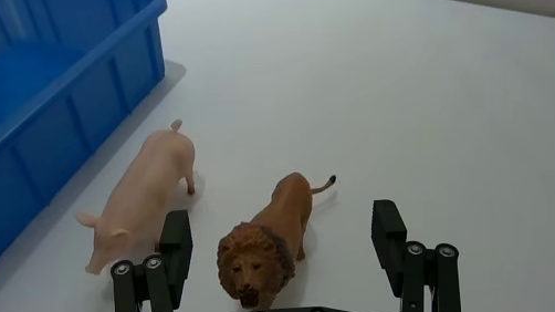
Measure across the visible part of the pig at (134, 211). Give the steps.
Real size ~ 8.4 cm
Edges: (88, 262), (193, 147)
Apparent size = sqrt((193 - 88)**2 + (262 - 147)**2) = 156 px
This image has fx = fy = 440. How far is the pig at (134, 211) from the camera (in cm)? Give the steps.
Depth = focal length * real size / apparent size = 440 * 8.4 / 156 = 23.7 cm
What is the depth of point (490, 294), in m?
0.231
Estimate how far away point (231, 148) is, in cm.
31.8
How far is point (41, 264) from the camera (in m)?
0.247
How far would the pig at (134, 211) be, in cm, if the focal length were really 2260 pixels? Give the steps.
Depth = focal length * real size / apparent size = 2260 * 8.4 / 156 = 121.7 cm
